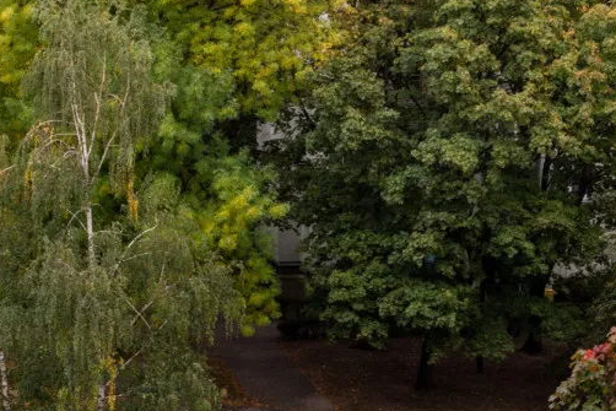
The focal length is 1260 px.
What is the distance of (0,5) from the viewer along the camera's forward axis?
81.9 ft

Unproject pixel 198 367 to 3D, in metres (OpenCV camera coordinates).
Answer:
(-1.61, 2.39, 18.52)

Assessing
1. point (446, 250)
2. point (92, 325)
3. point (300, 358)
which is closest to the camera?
point (92, 325)

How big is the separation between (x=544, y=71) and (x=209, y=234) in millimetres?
7358

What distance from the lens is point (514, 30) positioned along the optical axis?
24773 millimetres

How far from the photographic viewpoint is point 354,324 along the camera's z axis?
2613 centimetres

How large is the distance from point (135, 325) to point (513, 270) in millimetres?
10545

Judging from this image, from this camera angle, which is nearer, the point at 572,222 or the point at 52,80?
the point at 52,80

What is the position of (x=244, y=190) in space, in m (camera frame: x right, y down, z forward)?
(-1.21, -0.28, 24.38)

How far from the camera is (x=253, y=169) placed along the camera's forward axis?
2600 centimetres

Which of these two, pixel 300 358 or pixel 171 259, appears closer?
pixel 171 259

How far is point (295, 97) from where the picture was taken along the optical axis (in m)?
27.3

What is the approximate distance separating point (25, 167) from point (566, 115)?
38.0 feet

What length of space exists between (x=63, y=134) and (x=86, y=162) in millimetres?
523

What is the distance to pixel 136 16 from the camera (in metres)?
23.7

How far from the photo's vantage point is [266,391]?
2909cm

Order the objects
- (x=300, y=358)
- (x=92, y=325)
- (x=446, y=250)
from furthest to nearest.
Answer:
(x=300, y=358)
(x=446, y=250)
(x=92, y=325)

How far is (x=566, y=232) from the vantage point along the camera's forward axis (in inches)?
1016

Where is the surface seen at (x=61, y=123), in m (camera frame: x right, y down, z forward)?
(-3.52, -1.17, 18.25)

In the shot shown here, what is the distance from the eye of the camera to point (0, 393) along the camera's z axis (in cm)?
1810

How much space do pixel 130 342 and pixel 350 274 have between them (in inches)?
330

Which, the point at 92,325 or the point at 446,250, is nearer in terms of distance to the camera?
the point at 92,325

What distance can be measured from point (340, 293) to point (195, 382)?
7.44m
